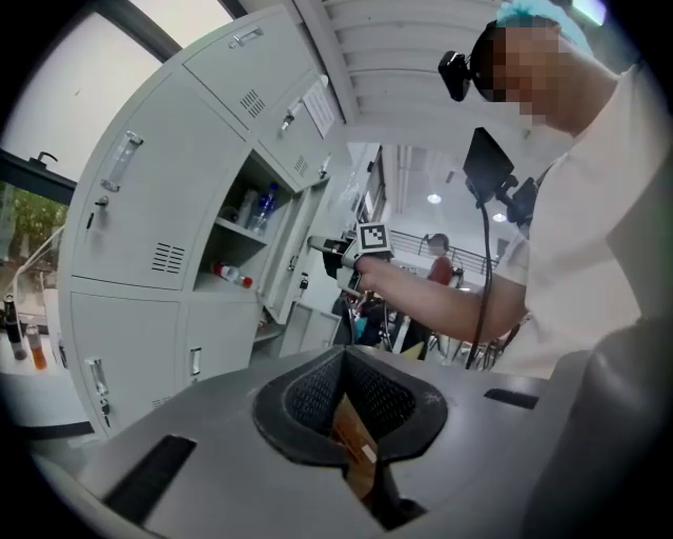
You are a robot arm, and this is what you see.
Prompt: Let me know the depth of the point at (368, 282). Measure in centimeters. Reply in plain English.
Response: Somewhere near 33.0 cm.

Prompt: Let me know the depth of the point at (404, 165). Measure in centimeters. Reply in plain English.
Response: Somewhere near 429.9 cm.

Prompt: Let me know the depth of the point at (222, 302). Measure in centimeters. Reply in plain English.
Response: Somewhere near 42.1 cm.

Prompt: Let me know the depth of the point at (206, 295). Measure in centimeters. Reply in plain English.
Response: Somewhere near 36.5 cm.

